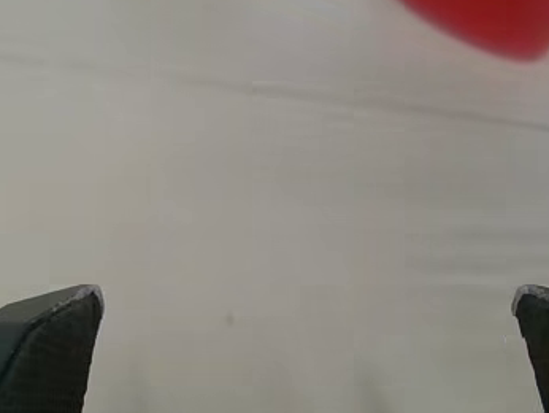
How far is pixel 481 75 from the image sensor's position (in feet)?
1.522

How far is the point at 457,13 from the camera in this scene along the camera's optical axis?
1.622ft

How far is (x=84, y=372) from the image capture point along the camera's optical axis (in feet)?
0.303

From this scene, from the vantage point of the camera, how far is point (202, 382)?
0.600 feet

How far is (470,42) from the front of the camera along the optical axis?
502 mm

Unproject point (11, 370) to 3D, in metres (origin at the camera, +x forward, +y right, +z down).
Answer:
(0.066, -0.029, 0.018)

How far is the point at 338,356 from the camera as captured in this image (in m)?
0.210

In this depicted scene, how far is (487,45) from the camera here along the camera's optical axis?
1.644 feet

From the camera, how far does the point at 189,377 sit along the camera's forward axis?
18.2cm

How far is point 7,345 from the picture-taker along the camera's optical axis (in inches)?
2.71
